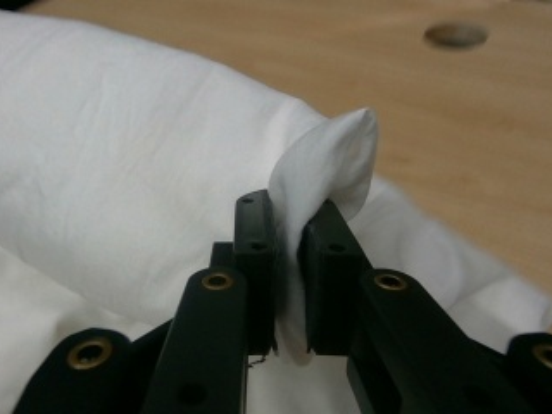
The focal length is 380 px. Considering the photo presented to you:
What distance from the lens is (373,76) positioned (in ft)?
0.999

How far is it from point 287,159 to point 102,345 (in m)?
0.069

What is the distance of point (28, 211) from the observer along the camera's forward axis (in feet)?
0.507

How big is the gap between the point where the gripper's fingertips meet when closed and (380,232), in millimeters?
105

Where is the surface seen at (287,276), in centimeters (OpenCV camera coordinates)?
(0.3, 1.7, 9.3)

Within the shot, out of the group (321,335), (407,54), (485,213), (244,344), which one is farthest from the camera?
(407,54)

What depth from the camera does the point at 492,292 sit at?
182 millimetres

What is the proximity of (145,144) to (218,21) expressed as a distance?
0.313 m

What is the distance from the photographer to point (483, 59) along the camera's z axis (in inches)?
12.06

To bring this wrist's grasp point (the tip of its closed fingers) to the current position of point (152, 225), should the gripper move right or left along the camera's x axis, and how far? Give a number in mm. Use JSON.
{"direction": "left", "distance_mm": 44}

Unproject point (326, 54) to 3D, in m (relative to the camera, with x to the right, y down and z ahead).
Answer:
(0.044, -0.134, 0.333)

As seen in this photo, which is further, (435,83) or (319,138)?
(435,83)

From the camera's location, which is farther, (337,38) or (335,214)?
(337,38)

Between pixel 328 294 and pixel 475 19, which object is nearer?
pixel 328 294

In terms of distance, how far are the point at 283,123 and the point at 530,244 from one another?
15.0cm

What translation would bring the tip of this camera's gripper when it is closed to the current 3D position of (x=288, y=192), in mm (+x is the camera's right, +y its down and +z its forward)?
(4, -10, -10)

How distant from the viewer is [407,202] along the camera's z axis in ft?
0.708

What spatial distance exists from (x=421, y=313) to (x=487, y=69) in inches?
11.60

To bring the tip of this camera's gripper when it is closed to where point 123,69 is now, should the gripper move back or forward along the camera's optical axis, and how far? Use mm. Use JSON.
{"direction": "forward", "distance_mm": 44}

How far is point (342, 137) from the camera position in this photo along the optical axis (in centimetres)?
10.0

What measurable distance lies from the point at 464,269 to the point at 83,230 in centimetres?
17.3

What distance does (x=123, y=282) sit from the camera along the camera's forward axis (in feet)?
0.450

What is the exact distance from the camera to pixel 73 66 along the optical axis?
0.534ft

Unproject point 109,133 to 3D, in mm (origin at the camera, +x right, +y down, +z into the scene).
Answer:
(-68, -30, 147)

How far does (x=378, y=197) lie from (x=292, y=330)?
0.140 meters

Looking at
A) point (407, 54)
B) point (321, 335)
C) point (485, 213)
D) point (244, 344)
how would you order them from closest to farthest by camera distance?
point (244, 344) → point (321, 335) → point (485, 213) → point (407, 54)

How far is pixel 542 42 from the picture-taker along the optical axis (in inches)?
12.37
